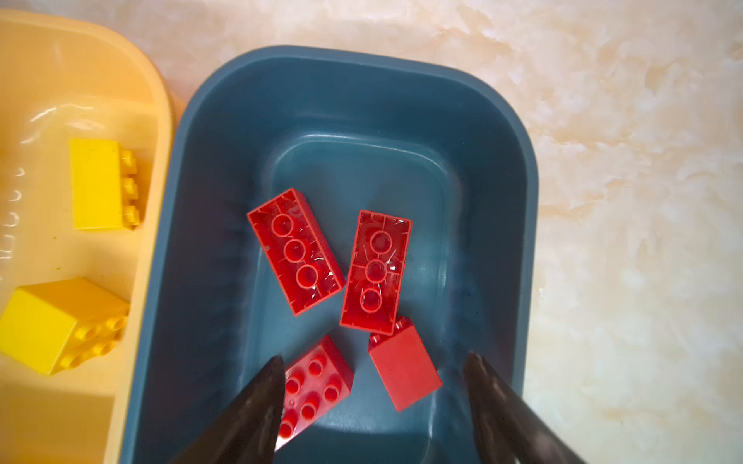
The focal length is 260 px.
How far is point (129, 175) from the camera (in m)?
0.18
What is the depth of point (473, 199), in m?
0.17
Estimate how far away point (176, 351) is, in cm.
12.3
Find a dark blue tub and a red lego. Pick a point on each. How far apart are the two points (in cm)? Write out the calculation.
Dark blue tub: at (388, 136), depth ≈ 17.3 cm
Red lego: at (292, 242), depth ≈ 15.4 cm
Gap in the image plane ≈ 8.7 cm
Depth gap = 17.3 - 15.4 = 1.9 cm
Distance = √(gap in the image plane² + depth gap²) = √(8.7² + 1.9²) = 8.9 cm
